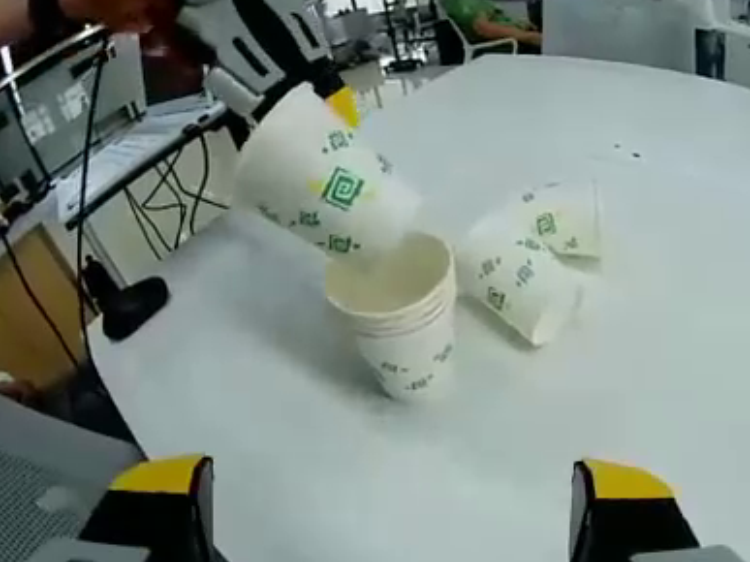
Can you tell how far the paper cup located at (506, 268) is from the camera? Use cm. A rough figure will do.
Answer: 27 cm
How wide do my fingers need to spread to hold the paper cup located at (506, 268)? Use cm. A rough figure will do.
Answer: 6 cm
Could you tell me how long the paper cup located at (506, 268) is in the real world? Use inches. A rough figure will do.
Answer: 4 in
